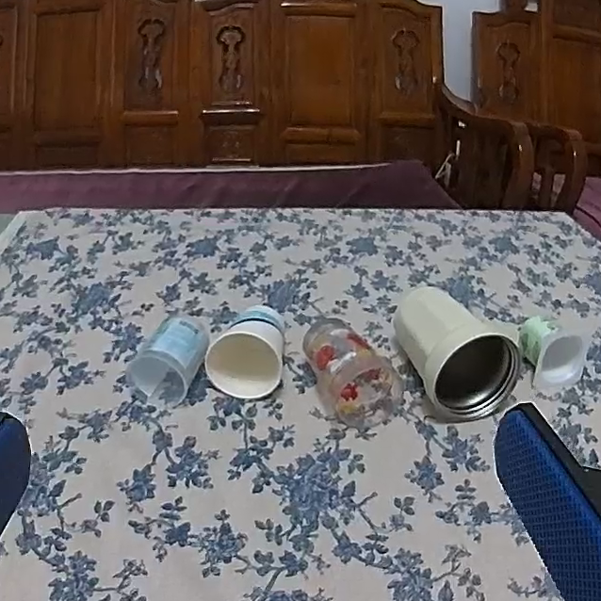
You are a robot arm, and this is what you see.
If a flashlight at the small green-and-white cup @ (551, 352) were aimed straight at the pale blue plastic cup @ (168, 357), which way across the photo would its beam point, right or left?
left
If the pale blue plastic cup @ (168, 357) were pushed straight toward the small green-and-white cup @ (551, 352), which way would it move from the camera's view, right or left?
right
